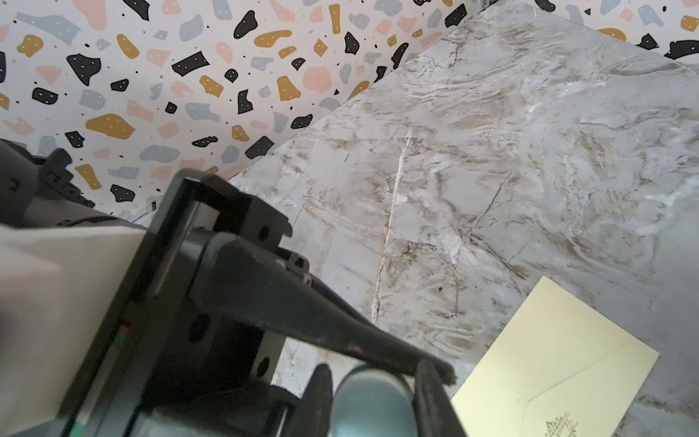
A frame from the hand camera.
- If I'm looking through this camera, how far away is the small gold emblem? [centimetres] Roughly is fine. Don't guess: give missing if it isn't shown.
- Roughly 30 centimeters.
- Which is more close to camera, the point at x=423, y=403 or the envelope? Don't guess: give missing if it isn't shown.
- The point at x=423, y=403.
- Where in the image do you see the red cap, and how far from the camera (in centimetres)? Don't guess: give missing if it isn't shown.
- missing
